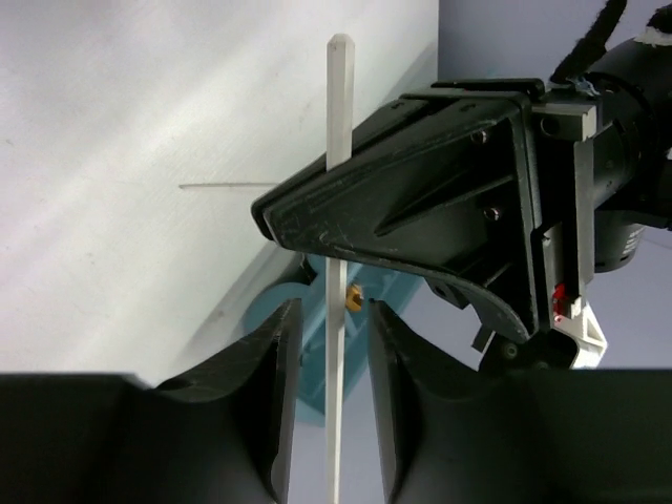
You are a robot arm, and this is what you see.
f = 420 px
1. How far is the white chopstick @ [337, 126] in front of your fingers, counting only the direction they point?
1.1 in.
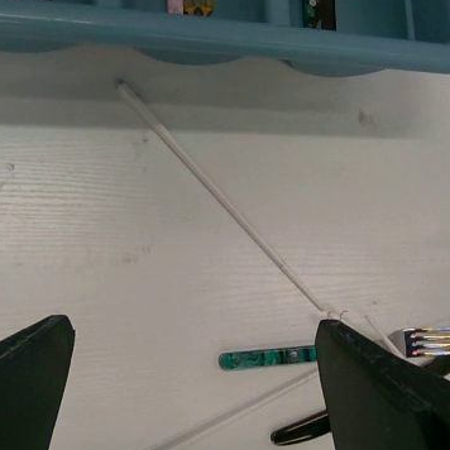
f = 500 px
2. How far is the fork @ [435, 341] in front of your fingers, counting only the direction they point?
5.5 in.
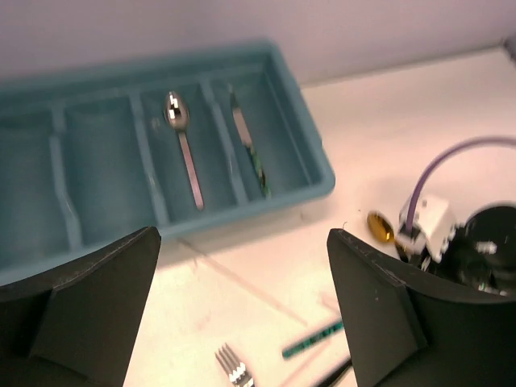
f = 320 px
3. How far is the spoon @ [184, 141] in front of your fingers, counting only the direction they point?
13.5 in.
